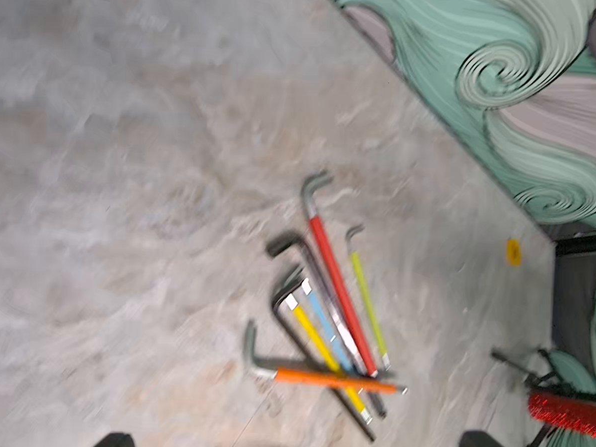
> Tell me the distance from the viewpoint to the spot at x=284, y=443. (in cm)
It's roughly 30.8 cm from the lens.
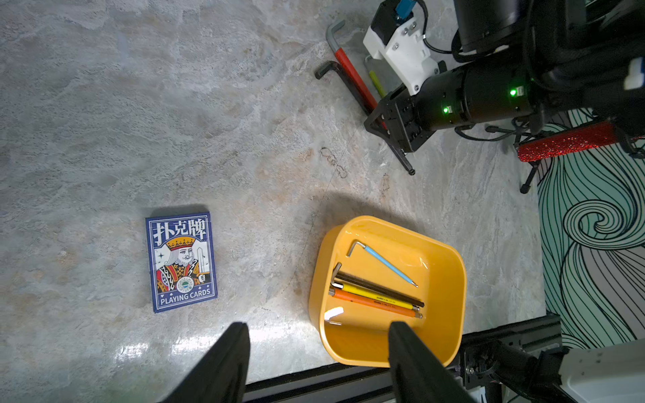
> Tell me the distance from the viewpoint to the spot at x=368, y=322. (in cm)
It's roughly 34.5 cm from the lens.
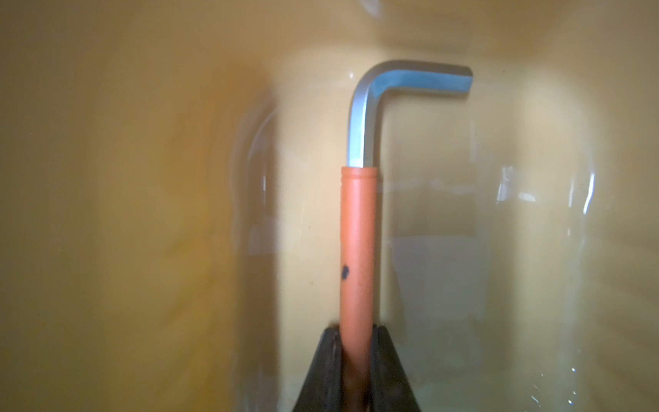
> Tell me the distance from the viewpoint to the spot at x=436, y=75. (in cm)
It's roughly 7.9 cm from the lens.
